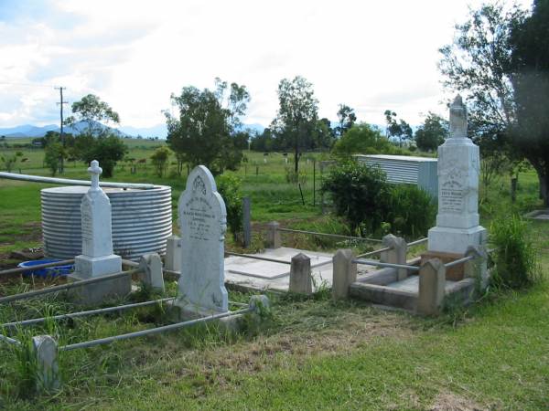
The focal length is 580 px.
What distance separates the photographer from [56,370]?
470 centimetres

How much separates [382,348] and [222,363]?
1.61 metres

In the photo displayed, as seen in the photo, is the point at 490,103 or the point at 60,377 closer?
the point at 60,377

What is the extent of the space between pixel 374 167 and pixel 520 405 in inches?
398

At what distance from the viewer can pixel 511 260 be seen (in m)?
8.39

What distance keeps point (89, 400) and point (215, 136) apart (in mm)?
26296

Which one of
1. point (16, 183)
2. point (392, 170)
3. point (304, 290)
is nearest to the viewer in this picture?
point (304, 290)

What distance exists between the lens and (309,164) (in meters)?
52.3

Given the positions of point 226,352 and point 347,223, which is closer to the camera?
point 226,352

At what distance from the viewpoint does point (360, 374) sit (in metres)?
5.06

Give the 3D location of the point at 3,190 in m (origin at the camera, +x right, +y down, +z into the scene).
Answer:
(-11.76, -0.65, 25.28)

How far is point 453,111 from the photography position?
905cm

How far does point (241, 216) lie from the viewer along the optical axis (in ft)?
42.0

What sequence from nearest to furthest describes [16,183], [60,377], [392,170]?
[60,377] < [392,170] < [16,183]

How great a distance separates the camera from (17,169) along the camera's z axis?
4250cm

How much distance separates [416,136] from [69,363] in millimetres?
68504

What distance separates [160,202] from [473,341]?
21.9ft

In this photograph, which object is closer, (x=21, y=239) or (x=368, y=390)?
(x=368, y=390)

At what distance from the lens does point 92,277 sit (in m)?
7.77

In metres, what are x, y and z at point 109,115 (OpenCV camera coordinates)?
(-15.00, -8.19, 53.00)

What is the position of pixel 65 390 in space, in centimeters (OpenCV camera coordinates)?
(-168, 149, 470)

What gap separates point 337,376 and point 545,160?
18424mm

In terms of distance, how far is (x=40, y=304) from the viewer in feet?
23.2
